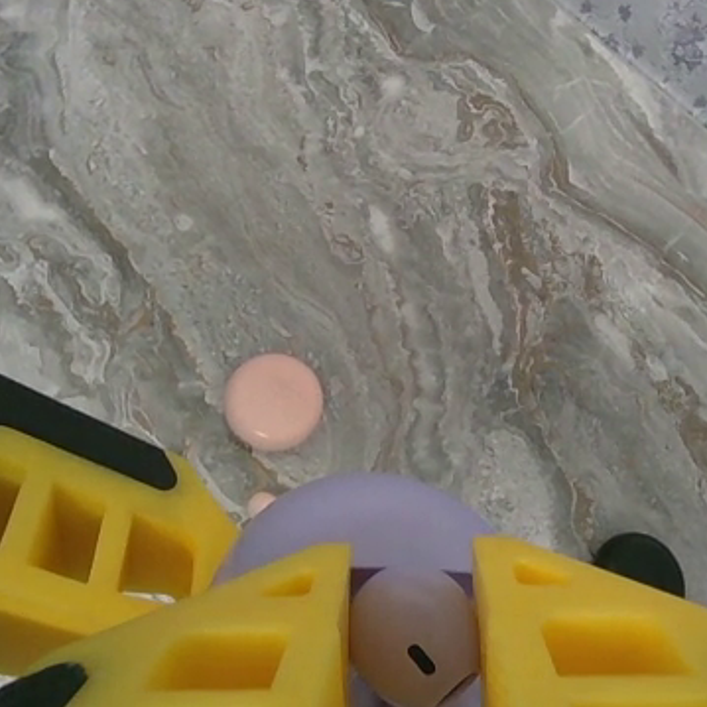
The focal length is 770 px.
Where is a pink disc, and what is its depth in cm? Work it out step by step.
Pixel: (272, 404)
Edges: (225, 402), (321, 402)
Apparent size = 321 − 225 = 96 px
Physical size ≈ 4.8 cm
Depth = focal length × physical size / apparent size = 770 × 4.8 / 96 = 38.5 cm
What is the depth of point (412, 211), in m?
0.475
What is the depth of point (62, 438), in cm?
10.7
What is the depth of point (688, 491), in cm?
43.8
